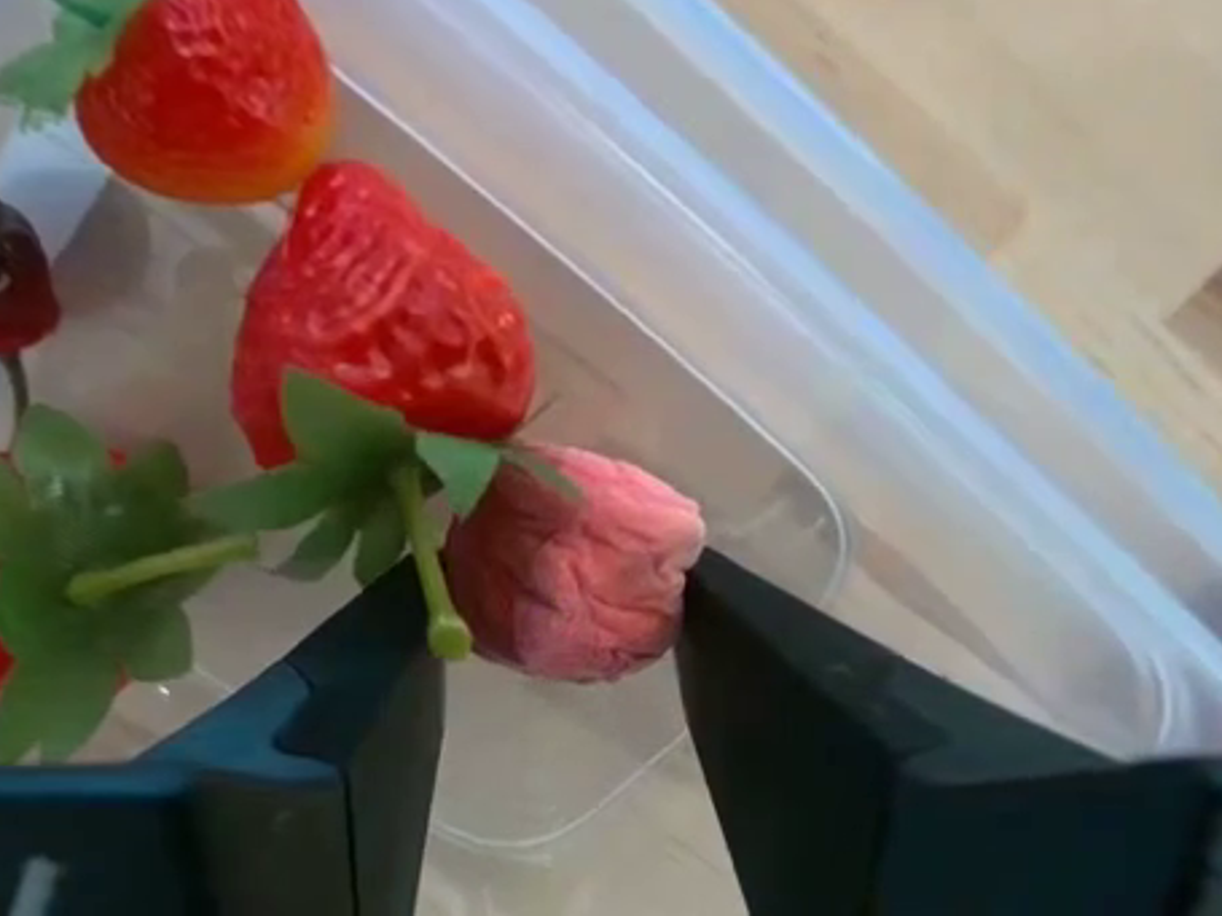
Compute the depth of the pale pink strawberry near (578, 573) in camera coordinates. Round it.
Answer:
Roughly 9 cm
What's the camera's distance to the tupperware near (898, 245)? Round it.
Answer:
Roughly 10 cm
